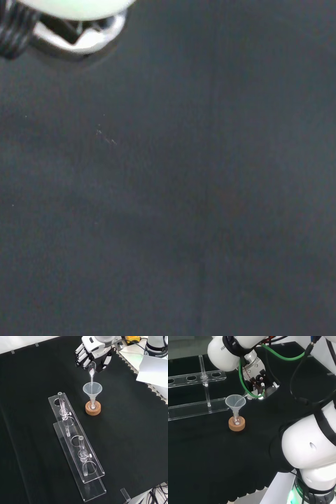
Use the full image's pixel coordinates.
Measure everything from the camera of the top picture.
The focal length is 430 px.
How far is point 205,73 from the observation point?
0.499 metres

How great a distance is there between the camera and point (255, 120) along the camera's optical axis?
0.501 meters

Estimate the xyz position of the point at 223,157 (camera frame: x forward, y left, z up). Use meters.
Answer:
(0.441, -0.057, 0.011)

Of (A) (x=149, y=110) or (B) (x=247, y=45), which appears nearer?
(A) (x=149, y=110)

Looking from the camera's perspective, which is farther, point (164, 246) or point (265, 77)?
point (265, 77)

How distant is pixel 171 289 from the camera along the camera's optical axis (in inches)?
13.09

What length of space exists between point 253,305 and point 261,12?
1.488 feet

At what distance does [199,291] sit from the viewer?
0.345 m

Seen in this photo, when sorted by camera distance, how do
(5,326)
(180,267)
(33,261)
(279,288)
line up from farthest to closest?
(279,288), (180,267), (33,261), (5,326)

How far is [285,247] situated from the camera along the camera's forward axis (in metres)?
0.420

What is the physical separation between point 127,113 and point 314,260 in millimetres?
235

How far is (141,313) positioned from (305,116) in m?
0.362

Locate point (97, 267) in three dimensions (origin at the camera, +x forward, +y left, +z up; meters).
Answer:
(0.311, 0.051, -0.072)

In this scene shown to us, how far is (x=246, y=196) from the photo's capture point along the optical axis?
16.85 inches

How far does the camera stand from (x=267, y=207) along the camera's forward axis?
0.436 m

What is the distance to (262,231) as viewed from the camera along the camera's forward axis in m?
0.415

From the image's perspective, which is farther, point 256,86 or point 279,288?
point 256,86

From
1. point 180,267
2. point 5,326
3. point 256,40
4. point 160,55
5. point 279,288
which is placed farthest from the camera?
point 256,40

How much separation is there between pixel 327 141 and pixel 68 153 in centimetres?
35.4

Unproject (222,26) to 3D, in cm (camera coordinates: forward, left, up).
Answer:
(56.9, -7.2, 18.8)

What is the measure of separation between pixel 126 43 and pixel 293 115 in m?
0.233

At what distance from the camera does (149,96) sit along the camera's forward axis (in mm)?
431

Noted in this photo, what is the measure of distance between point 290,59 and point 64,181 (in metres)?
0.418
